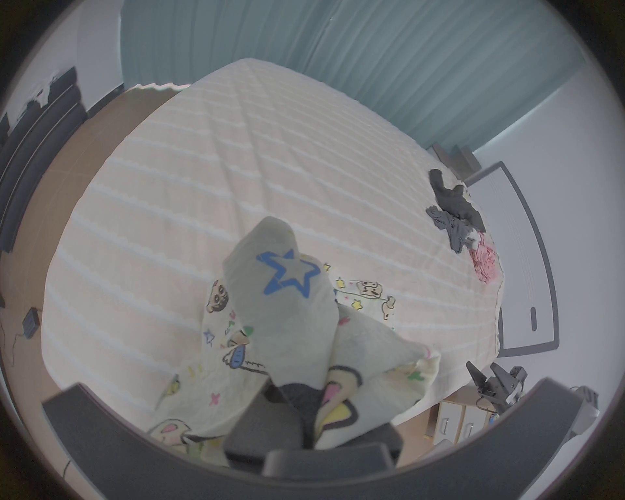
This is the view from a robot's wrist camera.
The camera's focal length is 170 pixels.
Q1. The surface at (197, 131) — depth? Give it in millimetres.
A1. 316 mm

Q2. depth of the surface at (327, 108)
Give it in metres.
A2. 0.600 m

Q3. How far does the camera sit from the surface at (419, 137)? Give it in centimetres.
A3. 120.2 cm

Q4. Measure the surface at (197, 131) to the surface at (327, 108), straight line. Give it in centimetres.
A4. 55.5 cm

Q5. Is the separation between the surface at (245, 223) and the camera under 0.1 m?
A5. no

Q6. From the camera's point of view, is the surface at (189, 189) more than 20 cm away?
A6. yes

